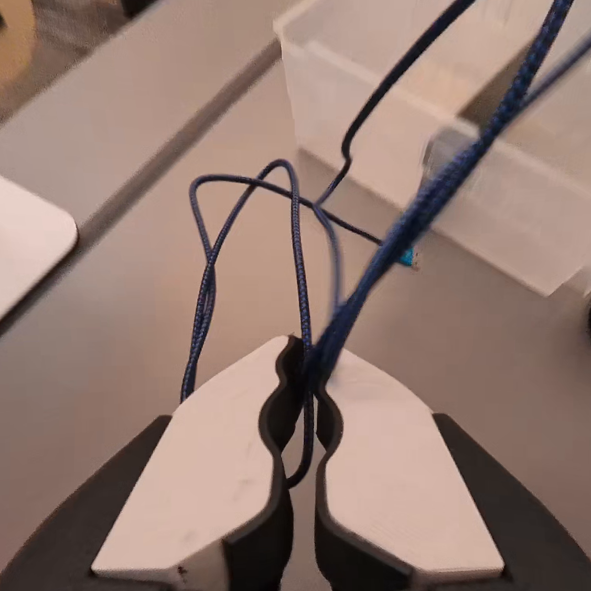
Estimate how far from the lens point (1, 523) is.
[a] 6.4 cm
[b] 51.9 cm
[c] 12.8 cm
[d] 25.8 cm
d
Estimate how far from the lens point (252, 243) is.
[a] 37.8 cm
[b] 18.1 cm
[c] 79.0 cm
a
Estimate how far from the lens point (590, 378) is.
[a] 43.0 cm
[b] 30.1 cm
b
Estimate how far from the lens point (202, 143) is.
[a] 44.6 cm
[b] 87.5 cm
a
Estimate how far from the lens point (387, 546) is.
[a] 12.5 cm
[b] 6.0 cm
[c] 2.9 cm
b
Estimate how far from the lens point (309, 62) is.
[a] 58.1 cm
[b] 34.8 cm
b
